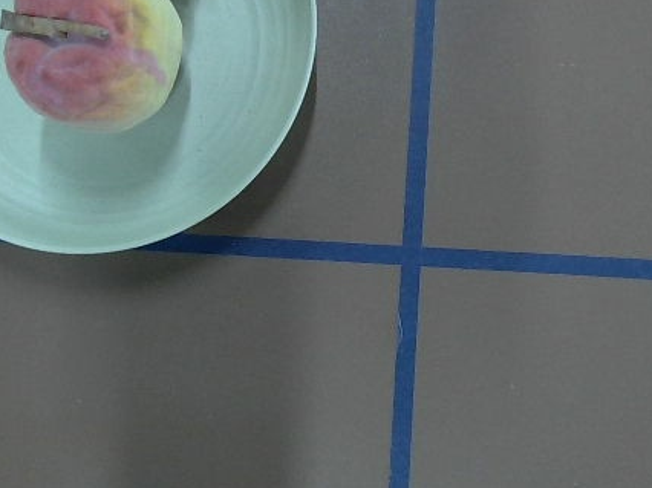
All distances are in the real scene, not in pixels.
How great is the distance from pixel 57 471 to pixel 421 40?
0.300 meters

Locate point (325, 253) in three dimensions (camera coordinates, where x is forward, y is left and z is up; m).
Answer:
(0.375, 0.000, -0.005)

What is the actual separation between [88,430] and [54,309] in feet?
0.217

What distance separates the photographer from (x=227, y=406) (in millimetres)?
370

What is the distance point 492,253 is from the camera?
1.228ft

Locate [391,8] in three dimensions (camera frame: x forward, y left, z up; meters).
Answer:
(0.383, -0.035, 0.128)

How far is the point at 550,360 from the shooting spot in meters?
0.371

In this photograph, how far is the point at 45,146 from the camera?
1.226ft

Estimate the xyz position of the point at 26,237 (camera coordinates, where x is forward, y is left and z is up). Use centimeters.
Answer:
(35.3, 15.1, 0.3)

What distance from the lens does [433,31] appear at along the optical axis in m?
0.382

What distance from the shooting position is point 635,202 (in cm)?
37.5

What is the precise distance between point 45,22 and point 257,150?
0.374 feet

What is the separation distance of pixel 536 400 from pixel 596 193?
0.113m

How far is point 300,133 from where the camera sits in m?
0.379

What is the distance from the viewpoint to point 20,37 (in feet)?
1.014

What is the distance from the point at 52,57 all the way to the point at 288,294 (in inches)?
6.40

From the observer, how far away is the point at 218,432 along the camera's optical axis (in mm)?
369

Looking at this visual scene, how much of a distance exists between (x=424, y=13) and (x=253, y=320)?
0.622ft
